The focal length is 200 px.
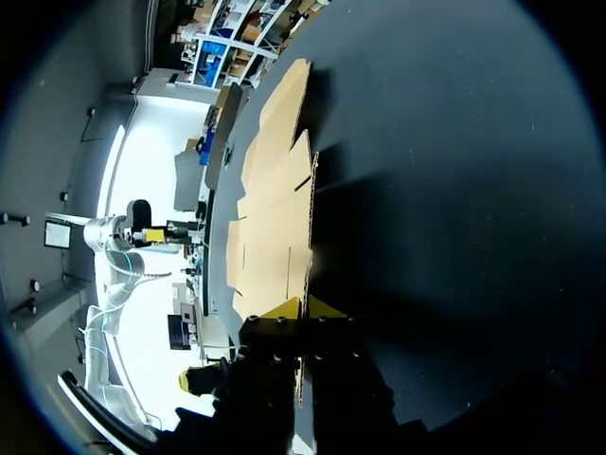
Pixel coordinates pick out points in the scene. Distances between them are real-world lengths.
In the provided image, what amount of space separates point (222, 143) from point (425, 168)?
206.9cm

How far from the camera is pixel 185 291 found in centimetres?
277.5

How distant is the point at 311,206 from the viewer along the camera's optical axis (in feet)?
0.48

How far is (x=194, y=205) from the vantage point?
8.724 ft

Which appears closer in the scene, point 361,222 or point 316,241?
point 361,222

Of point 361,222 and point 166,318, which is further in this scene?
point 166,318

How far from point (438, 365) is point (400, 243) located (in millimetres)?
71

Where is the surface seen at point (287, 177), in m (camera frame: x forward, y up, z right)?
(0.175, 0.045, -0.016)

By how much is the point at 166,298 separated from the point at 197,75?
3.85m

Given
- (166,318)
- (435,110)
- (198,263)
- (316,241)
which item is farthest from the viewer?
(166,318)

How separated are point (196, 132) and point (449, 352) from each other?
151.20 inches

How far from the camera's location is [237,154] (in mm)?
521

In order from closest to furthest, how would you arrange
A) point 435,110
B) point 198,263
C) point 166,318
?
1. point 435,110
2. point 198,263
3. point 166,318

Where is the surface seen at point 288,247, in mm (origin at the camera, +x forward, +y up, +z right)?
(161, -16, -13)

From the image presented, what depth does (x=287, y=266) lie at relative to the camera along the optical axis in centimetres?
16.0

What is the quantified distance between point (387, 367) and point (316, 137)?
0.19m

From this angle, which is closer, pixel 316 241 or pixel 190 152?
pixel 316 241

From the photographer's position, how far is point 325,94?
0.17 metres

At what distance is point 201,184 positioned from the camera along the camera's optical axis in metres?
2.60

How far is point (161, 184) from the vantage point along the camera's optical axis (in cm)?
263.1

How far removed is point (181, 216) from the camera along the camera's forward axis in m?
2.80

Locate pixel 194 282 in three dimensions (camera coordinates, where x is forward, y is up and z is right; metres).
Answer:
(1.821, -0.570, -1.160)

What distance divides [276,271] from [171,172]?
3.50 m
